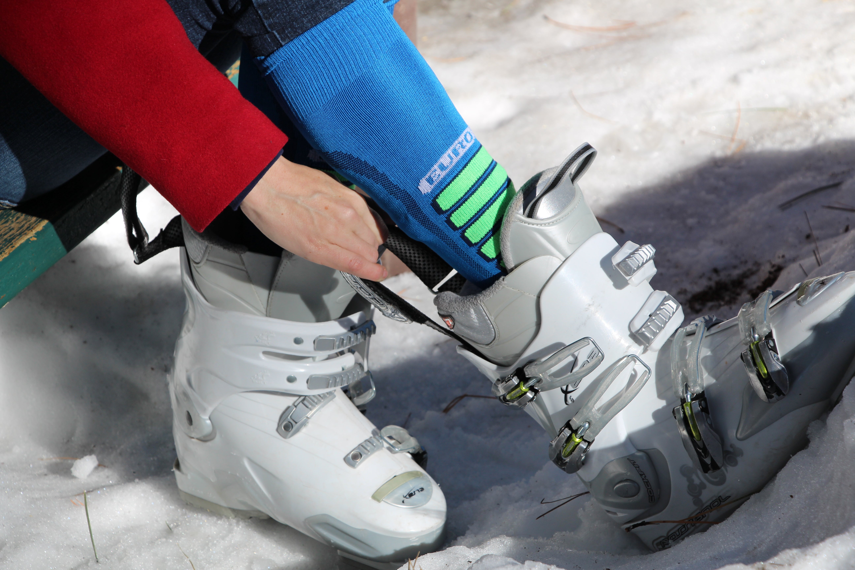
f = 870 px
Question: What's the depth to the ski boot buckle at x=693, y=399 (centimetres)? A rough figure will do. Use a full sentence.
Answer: The camera depth at the ski boot buckle at x=693, y=399 is 59 cm.

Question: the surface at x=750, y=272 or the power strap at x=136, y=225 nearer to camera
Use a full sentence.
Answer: Comparing the surface at x=750, y=272 and the power strap at x=136, y=225, the smaller distance from the camera belongs to the power strap at x=136, y=225.

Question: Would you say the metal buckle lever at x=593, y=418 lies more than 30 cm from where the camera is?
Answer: yes

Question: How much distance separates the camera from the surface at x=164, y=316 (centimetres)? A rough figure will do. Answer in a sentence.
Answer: The distance from the camera to the surface at x=164, y=316 comes out to 94 cm.

